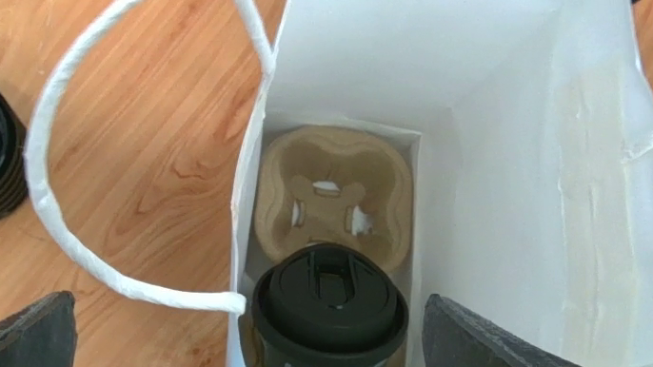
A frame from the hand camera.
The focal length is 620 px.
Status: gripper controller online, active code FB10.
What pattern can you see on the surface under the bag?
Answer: It has a brown wood-grain pattern.
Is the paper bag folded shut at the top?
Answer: No, it's open.
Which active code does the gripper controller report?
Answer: The gripper controller reports active code FB10.
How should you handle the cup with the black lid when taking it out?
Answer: Grip it gently around its sides and lift it straight up, keeping it upright so nothing spills.
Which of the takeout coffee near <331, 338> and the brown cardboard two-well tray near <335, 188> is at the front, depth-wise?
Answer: The takeout coffee.
